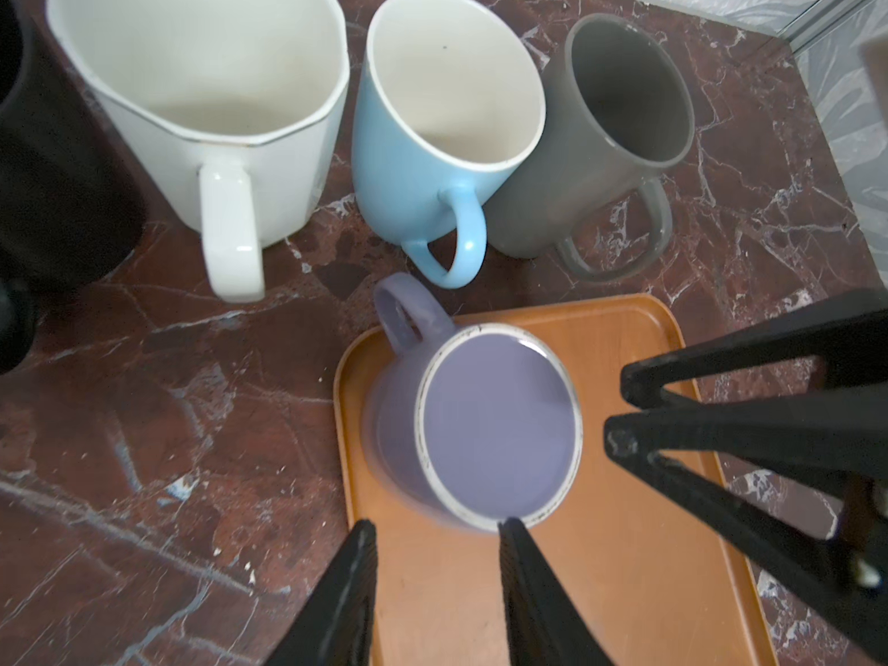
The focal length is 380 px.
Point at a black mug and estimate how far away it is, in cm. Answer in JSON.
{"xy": [16, 199], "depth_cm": 12.7}
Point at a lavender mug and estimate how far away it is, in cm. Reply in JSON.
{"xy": [473, 415], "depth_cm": 14.8}
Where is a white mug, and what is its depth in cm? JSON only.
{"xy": [214, 65], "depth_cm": 16.9}
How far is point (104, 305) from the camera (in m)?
0.19
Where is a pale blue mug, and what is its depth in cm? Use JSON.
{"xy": [450, 113], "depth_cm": 21.2}
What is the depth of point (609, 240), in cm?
32.0
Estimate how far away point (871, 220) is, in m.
0.52
